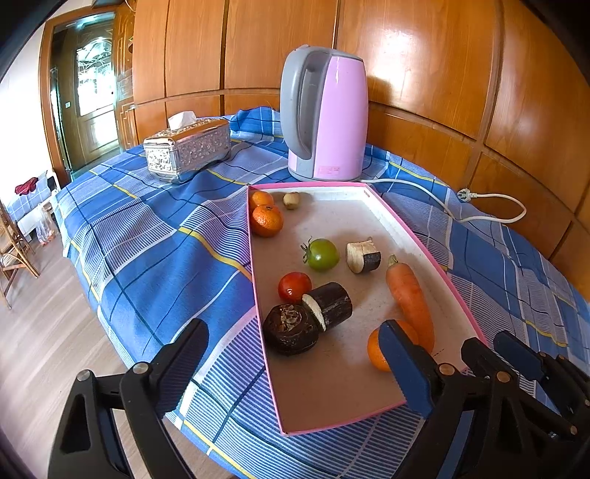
[request] The green tomato at (322, 254) stays put; if you carried the pink tray at (421, 250) there, would you move it right or left across the image?
a) left b) right
[reply] a)
[request] I need the pink tray at (421, 250) at the blue checked cloth at (155, 236). Do I move it left or right in the picture?
a) left b) right
[reply] a)
[request] Which horizontal direction in the frame leads the red tomato at (294, 286) to the blue checked cloth at (155, 236)?
a) right b) left
[reply] b)
